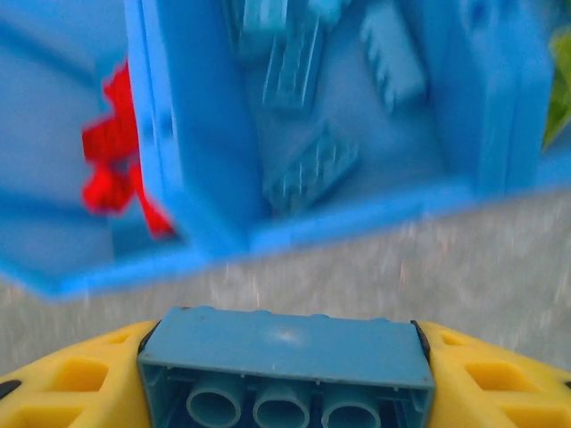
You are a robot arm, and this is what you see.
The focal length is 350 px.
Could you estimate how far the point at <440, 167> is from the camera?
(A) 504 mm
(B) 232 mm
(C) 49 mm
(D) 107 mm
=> (B)
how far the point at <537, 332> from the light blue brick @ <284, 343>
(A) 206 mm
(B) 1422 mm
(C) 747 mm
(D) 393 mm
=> (A)
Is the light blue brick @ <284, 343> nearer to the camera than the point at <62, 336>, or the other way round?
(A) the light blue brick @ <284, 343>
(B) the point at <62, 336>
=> (A)
